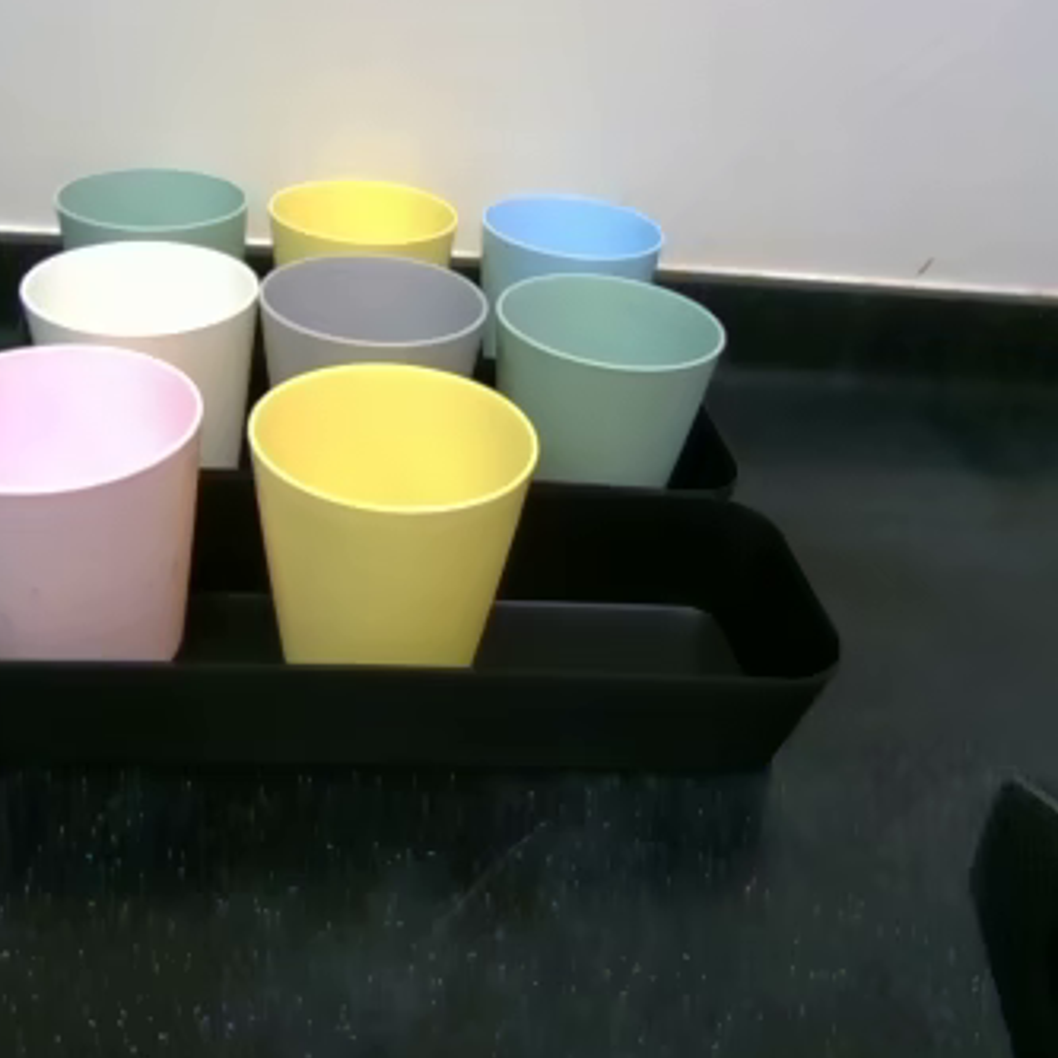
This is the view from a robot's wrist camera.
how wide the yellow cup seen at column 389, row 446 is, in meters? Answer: 0.06 m
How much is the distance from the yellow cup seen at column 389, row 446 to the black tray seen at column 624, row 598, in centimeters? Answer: 10 cm
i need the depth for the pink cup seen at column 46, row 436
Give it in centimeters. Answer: 29 cm
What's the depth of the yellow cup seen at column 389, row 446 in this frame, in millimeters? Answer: 301 mm
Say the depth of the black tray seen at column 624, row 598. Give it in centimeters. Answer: 35 cm
